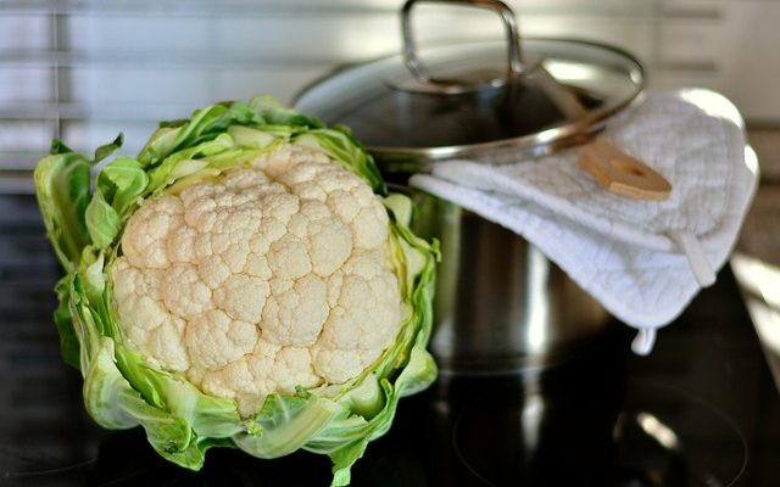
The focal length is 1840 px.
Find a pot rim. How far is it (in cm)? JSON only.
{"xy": [514, 144], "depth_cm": 111.1}
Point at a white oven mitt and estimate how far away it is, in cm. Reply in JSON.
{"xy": [619, 225], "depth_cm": 106.8}
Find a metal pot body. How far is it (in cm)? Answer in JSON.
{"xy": [501, 296], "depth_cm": 112.2}
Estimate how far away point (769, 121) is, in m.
1.429
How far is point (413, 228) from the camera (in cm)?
111.9
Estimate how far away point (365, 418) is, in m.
1.047
